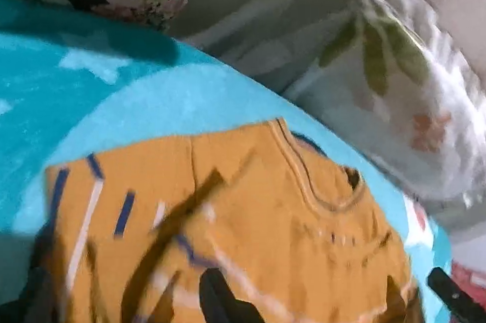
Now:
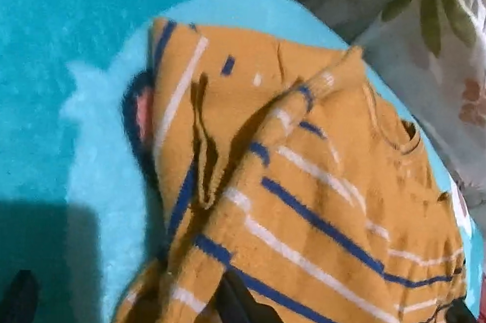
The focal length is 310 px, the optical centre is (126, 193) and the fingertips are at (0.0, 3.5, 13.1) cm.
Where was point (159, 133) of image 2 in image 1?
[62, 301]
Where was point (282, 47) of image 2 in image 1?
[196, 147]
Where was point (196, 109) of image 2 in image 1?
[92, 276]
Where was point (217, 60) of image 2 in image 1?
[113, 208]
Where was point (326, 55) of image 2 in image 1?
[249, 134]
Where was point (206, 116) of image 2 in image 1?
[100, 286]
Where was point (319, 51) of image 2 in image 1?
[241, 131]
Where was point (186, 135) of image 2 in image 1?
[84, 304]
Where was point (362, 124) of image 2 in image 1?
[284, 220]
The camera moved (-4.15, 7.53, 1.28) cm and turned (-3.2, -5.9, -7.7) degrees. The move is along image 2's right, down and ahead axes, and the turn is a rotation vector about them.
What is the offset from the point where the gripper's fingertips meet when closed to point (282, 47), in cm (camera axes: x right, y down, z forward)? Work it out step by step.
Match in image 1: (196, 147)
Lens distortion: too large to triangulate
Estimated depth: about 19.2 cm
Right of the camera: about 11.7 cm
Down from the camera: about -10.9 cm
From the fingertips = (right, down, depth) - fingertips = (11.7, -10.9, 19.2) - (0.0, 3.5, 13.1) = (11.7, -14.4, 6.1) cm
Is that point where the fingertips would close? no
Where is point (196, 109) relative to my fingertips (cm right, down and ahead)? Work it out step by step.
Match in image 1: (92, 276)
Lens distortion: small
With the camera's turn undone = (92, 276) rotated by (3.2, 5.9, 7.7) degrees = (115, 254)
Disparity in y = 254 - 109 = 145 px
Pixels from centre = 254 - 193 = 61 px
Depth = (focal length * move down - pixels from centre * move ahead) / disparity = (310 * 7.53 - 61 * 1.28) / 145 = (2334.3 - 78.08) / 145 = 2256.22 / 145 = 15.6 cm
Right of the camera: about 3.7 cm
Down from the camera: about -4.4 cm
From the fingertips = (right, down, depth) - fingertips = (3.7, -4.4, 15.6) - (0.0, 3.5, 13.1) = (3.7, -7.9, 2.5) cm
Is that point where the fingertips would close? no
